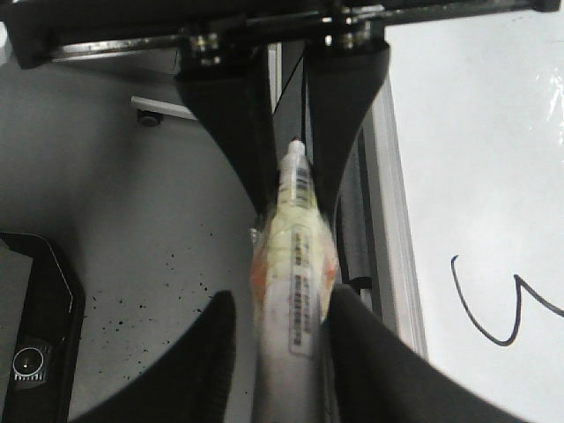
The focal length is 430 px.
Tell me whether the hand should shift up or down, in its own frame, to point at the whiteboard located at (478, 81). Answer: up
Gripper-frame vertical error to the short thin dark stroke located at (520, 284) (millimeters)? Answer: 73 down
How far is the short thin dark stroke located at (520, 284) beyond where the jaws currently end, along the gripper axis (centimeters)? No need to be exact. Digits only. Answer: 14
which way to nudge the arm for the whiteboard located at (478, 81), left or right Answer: right
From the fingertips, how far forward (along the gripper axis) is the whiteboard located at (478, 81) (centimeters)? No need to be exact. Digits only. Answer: 24
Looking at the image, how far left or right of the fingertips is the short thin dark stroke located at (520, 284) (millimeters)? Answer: 148 right
